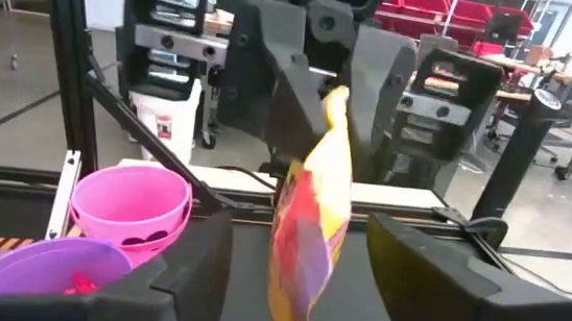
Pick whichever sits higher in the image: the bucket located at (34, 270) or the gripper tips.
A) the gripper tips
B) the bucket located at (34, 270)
A
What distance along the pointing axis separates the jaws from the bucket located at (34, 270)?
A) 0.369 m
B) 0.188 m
B
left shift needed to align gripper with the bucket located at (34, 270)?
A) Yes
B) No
A
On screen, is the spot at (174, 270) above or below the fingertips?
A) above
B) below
B
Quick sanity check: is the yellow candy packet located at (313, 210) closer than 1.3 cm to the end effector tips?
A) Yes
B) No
B
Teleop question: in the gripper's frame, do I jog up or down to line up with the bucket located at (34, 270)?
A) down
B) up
A
